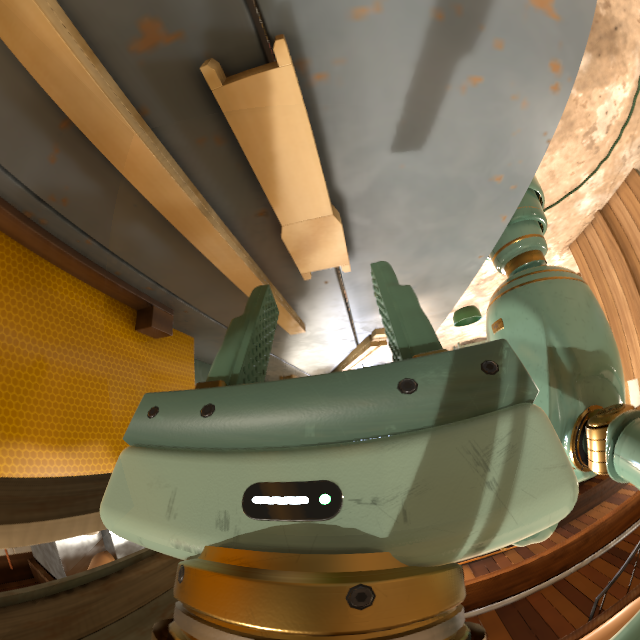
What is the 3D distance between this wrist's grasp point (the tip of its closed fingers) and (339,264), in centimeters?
4.2

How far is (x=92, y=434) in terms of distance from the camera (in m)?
0.136

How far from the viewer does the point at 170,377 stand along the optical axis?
9.67 inches

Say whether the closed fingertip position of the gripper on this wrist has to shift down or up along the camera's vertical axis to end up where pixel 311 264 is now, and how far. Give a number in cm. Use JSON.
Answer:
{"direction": "up", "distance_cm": 2.0}

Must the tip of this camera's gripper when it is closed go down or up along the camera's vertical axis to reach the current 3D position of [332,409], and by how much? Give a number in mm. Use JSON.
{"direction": "down", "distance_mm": 37}

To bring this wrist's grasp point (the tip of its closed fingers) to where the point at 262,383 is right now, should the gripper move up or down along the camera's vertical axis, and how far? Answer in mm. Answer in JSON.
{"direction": "down", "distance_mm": 34}

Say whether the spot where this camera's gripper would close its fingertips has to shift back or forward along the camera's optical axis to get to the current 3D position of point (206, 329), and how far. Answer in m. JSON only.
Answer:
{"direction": "forward", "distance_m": 0.149}

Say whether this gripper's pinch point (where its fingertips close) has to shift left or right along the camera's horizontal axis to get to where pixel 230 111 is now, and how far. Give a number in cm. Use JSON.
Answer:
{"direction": "left", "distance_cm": 3.3}

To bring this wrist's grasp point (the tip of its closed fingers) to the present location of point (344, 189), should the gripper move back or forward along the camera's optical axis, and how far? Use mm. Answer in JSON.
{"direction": "back", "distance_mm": 20}

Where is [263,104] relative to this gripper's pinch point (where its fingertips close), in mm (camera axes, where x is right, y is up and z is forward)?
(-21, 57, -78)

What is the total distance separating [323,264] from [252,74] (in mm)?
131

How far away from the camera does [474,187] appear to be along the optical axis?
131 millimetres

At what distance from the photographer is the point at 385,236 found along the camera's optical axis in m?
0.176

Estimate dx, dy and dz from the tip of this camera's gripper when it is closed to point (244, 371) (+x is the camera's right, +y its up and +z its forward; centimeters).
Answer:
(-2.9, -3.7, -5.3)

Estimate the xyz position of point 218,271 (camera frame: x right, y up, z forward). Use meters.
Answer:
(-0.075, 0.036, 0.191)

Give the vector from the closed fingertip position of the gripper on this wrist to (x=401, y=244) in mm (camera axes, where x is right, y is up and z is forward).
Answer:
(57, 37, 35)

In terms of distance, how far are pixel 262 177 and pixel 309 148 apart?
0.025 metres

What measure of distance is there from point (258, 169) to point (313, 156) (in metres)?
0.024

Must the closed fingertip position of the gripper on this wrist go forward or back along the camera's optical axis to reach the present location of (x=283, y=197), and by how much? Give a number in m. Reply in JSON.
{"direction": "back", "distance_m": 0.031}

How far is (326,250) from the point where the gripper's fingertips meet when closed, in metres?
0.031
